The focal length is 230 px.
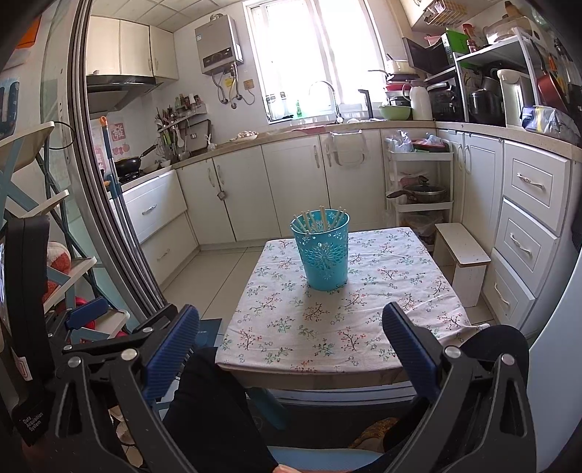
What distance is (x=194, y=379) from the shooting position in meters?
0.346

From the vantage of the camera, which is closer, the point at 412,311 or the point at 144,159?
the point at 412,311

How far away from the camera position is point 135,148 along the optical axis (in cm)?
165.8

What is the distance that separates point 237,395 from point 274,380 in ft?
0.267

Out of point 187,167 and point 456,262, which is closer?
point 456,262

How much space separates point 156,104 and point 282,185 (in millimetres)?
1660

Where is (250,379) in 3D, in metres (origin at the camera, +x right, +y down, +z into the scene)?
(-0.080, 0.283, 0.379)

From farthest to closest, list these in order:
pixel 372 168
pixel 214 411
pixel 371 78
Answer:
1. pixel 371 78
2. pixel 372 168
3. pixel 214 411

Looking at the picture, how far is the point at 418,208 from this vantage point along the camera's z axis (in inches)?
42.56

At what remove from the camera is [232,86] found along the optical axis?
63.81 inches

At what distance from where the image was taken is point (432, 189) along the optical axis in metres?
1.057

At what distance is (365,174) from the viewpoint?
4.303 feet

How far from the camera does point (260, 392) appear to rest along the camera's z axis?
452mm

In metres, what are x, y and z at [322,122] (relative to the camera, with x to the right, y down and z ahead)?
(0.256, -0.932, 1.658)

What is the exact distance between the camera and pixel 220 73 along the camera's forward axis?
1.565 meters

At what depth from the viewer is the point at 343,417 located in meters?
0.540

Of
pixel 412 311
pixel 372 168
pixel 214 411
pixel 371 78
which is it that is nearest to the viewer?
pixel 214 411

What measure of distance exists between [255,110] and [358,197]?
1170 millimetres

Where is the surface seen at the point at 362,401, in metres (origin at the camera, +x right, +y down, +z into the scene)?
(0.238, 0.545, 0.574)

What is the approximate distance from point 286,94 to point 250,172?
855mm

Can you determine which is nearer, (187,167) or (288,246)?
(288,246)

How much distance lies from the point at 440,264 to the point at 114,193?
1.491 meters

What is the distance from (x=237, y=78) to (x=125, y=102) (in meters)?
1.027
